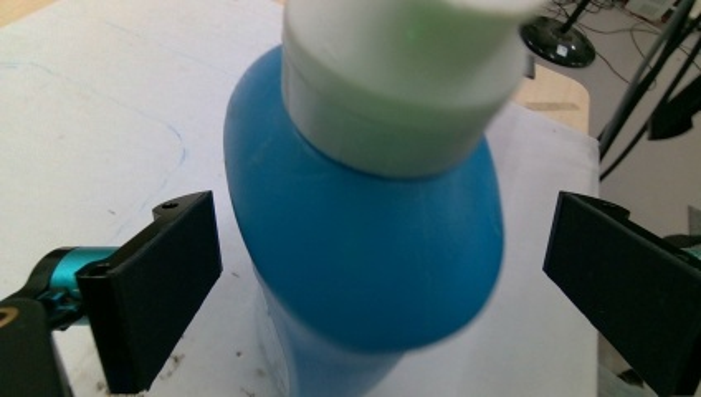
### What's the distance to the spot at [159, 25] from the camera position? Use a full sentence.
Relative to the camera, the spot at [159, 25] sits at a depth of 13 inches.

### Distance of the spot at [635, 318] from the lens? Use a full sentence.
From the lens, the spot at [635, 318] is about 3 inches away.

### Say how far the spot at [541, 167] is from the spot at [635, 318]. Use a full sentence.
The distance from the spot at [541, 167] to the spot at [635, 318] is 11 inches.

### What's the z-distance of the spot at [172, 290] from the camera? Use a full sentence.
Along the camera's viewing axis, the spot at [172, 290] is 3 inches out.

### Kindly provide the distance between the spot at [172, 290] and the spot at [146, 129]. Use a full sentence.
From the spot at [172, 290] to the spot at [146, 129] it is 9 inches.

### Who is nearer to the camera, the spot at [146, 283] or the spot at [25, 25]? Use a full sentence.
In the comparison between the spot at [146, 283] and the spot at [25, 25], the closer to the camera is the spot at [146, 283].

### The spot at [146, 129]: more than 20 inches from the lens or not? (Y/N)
N.

